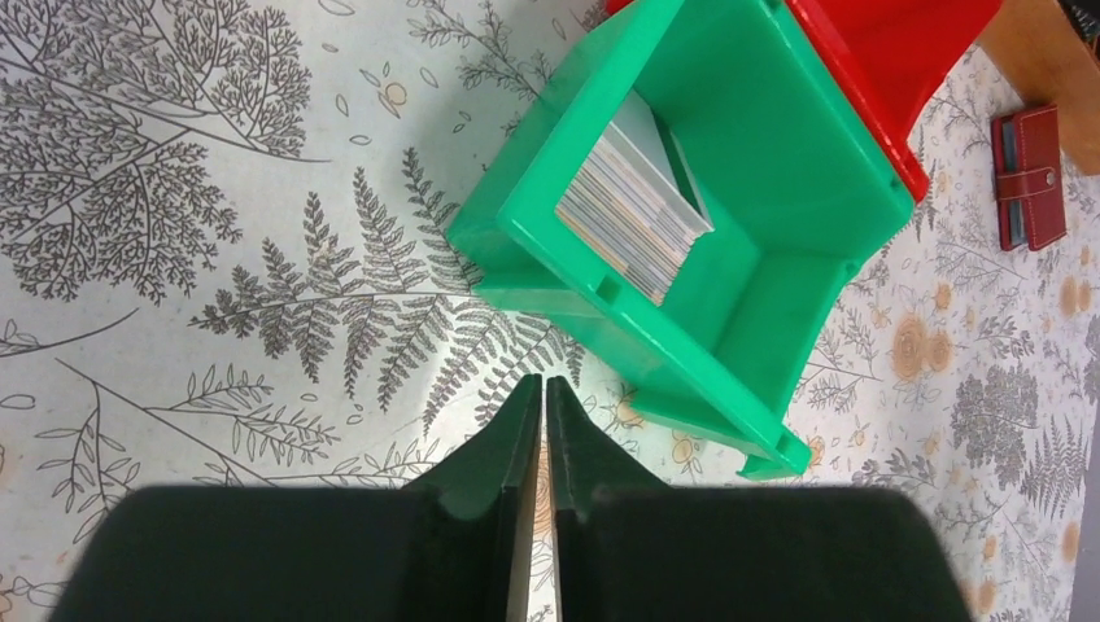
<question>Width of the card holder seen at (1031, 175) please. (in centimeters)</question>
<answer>roughly 5.0 cm</answer>
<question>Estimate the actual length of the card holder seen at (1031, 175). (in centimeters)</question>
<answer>roughly 10.6 cm</answer>
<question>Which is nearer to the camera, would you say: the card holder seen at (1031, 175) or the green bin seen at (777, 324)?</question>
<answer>the green bin</answer>
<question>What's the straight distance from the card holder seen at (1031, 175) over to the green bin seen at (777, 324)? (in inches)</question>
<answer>roughly 12.5 in</answer>
